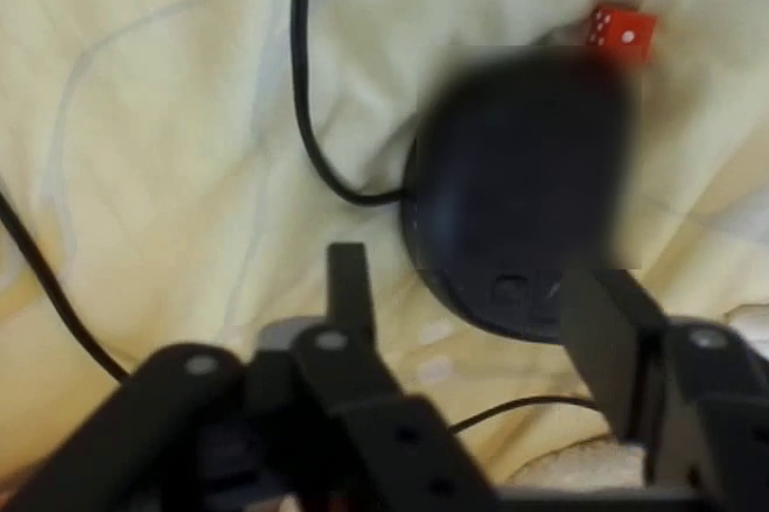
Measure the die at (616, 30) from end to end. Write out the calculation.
Physical size ≈ 2.2 cm
Endpoints: (589, 17), (651, 47)
Size in the image = sqrt((651 - 589)^2 + (47 - 17)^2) = 69 px
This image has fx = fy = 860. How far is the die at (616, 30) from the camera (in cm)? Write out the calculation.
Distance = focal length * physical size / size in the image = 860 * 2.2 / 69 = 27.4 cm
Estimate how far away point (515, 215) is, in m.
0.272
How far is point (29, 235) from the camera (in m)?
0.293
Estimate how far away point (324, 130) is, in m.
0.282
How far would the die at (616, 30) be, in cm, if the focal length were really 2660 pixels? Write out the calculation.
Distance = focal length * physical size / size in the image = 2660 * 2.2 / 69 = 84.8 cm
